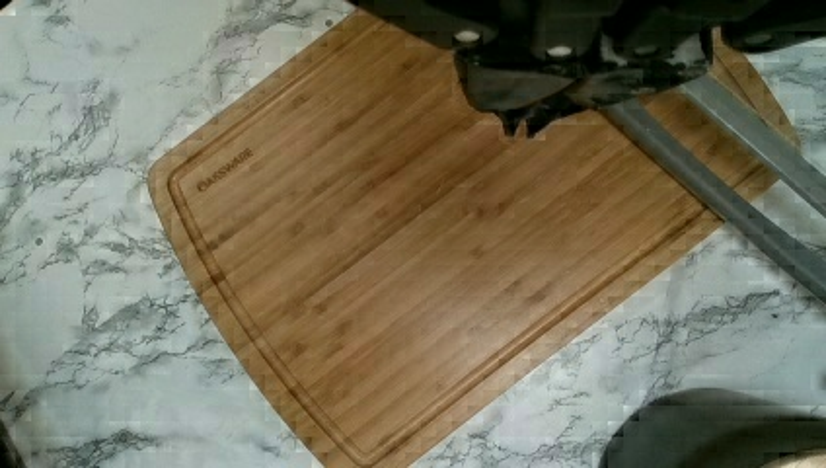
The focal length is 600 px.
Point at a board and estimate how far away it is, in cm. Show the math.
Pixel: (419, 272)
Edges: (298, 55), (536, 366)
Apparent size = √((536 − 298)² + (366 − 55)²) = 392 px
Actual size ≈ 29.9 cm
Distance = focal length × actual size ÷ apparent size = 600 × 29.9 ÷ 392 = 45.8 cm
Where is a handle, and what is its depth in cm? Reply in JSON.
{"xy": [721, 195], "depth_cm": 40.4}
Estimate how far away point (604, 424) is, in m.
0.42
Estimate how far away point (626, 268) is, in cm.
42.3
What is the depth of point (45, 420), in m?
0.46
